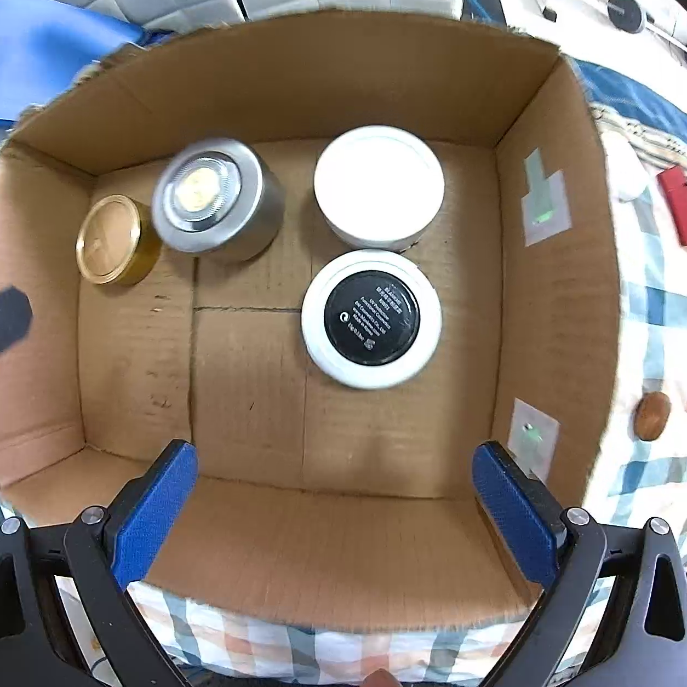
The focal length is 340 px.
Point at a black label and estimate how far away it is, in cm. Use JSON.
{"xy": [371, 312], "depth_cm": 16.2}
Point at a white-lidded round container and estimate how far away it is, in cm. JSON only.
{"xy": [380, 183], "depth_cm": 14.8}
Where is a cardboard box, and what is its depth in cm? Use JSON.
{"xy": [331, 507], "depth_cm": 19.8}
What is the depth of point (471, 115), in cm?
13.3
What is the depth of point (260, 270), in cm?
19.8
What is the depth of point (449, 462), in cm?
19.9
